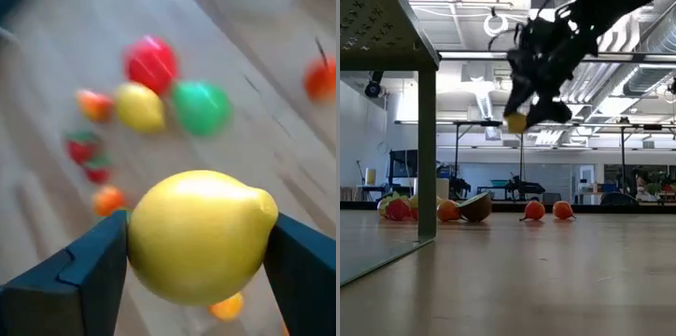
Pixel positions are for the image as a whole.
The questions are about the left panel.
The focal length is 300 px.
Input: Determine the physical width of the yellow lemon at pixel <199, 233>. I need it in inches. Use a full sentence.
Output: The yellow lemon at pixel <199, 233> has a width of 1.6 inches.
Input: distance camera the yellow lemon at pixel <199, 233>
I need it in inches. Use a full sentence.
Output: The distance between the lens and the yellow lemon at pixel <199, 233> is 3.2 inches.
